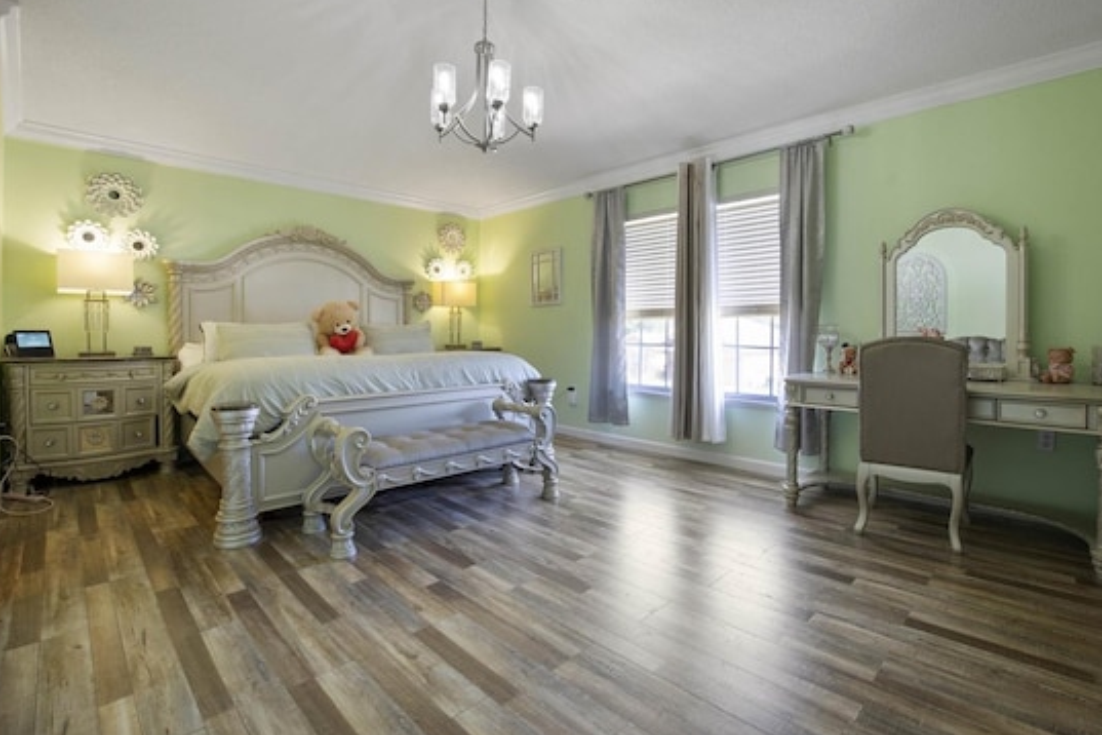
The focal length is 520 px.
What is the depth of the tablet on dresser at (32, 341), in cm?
348.5
